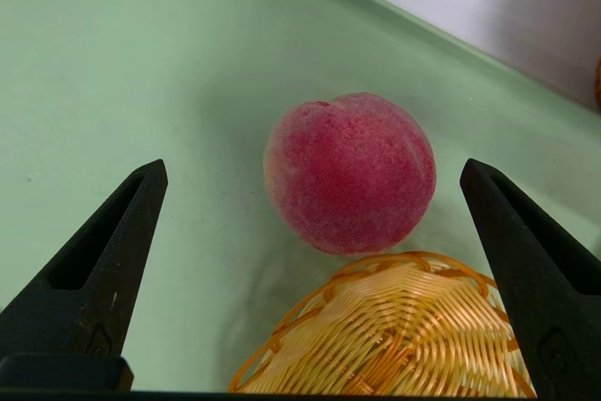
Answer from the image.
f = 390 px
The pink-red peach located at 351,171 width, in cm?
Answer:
6.6 centimetres
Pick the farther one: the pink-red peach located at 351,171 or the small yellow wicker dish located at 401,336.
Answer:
the small yellow wicker dish
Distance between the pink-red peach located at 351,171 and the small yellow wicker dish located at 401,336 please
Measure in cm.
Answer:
10.1 centimetres
